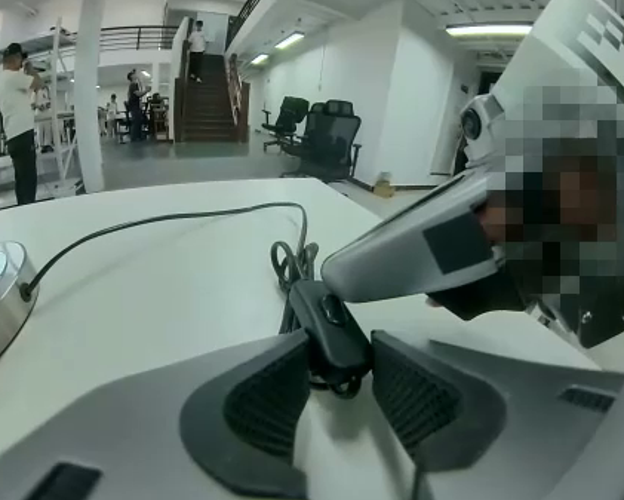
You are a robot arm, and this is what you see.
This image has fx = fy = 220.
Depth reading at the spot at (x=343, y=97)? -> Estimated at 3.09 metres.
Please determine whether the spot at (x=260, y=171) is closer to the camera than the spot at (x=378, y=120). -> no
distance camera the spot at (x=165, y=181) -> Depth: 2.63 metres.
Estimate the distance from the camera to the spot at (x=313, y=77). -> It's 3.60 metres away.
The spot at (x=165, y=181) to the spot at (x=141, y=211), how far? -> Close to 3.03 metres.
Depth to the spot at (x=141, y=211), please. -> It's roughly 0.27 metres from the lens.
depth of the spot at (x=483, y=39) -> That's 1.84 metres.
